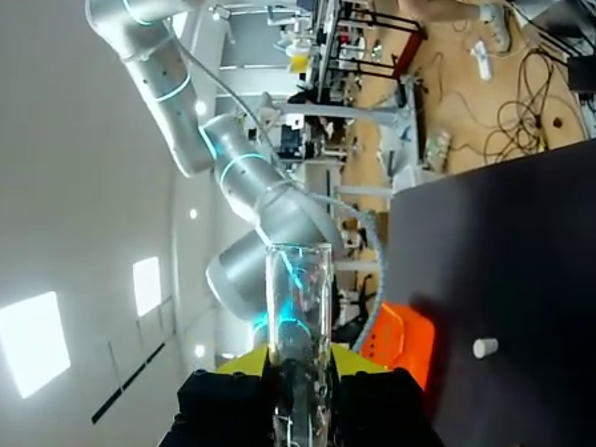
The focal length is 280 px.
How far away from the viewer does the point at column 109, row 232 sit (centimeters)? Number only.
219.2
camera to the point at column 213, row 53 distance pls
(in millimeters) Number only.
4665
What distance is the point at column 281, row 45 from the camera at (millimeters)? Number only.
4647
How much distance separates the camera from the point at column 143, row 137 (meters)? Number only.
2.729
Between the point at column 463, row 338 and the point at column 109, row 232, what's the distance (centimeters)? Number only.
271.4
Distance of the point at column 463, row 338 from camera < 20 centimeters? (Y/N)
N
